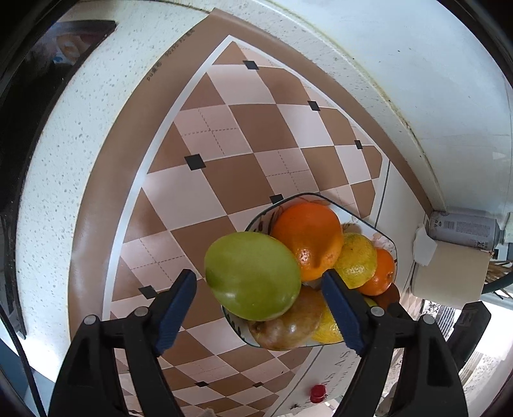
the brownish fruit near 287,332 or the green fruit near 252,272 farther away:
The brownish fruit.
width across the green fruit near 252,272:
5.2cm.
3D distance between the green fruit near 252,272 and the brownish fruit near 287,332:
6.5cm.
